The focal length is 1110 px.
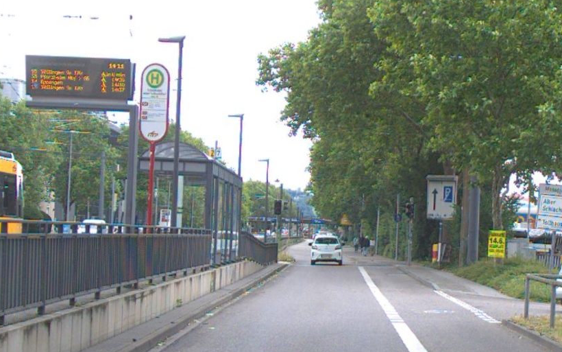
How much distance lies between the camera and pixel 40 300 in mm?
11775

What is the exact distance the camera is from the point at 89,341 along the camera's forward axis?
13489 mm

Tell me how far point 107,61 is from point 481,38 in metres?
20.0

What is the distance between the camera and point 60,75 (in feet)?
58.5

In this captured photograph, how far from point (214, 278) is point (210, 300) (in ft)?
9.65

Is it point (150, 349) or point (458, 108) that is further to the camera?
point (458, 108)

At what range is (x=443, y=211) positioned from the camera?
52575mm

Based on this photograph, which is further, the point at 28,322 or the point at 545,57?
the point at 545,57

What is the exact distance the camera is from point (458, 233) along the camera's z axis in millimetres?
50768

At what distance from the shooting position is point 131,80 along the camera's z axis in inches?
703

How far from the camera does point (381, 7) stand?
39.4 m

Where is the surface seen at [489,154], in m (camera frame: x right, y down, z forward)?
(6.78, -0.69, 35.81)

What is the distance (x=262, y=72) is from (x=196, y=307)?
3502 centimetres

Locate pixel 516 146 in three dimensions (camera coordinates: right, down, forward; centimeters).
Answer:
(762, -93, 3551)

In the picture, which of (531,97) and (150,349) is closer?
(150,349)

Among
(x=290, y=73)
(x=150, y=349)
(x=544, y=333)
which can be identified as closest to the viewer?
(x=150, y=349)

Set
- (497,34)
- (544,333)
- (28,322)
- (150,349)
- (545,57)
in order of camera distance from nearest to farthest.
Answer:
(28,322), (150,349), (544,333), (497,34), (545,57)

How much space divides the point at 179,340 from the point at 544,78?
21.6m

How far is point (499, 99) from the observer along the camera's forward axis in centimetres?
3962

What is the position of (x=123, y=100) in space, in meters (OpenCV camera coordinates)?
(-2.47, -1.13, 17.81)

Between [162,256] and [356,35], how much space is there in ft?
96.1

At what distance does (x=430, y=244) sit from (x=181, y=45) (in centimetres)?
4268

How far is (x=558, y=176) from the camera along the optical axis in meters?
36.3
